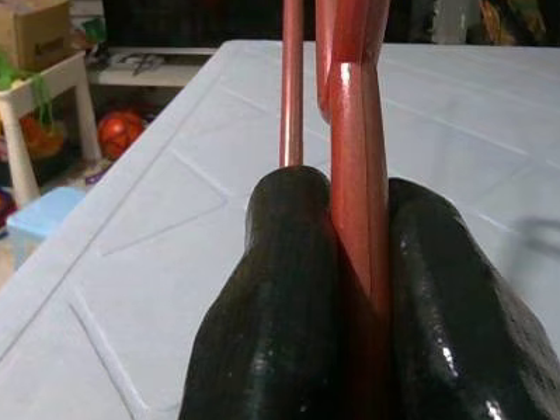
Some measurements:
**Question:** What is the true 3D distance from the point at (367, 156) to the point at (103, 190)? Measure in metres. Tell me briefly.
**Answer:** 0.346 m

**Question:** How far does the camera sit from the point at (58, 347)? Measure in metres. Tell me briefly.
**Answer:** Looks like 0.261 m.

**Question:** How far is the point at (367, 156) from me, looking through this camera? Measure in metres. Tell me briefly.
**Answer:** About 0.077 m.

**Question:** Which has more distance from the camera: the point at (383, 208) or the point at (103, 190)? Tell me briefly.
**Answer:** The point at (103, 190), I'd say.

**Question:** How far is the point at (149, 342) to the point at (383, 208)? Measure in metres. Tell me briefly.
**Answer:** Around 0.209 m.

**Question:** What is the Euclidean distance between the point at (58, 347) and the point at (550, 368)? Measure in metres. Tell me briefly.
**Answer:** 0.240 m

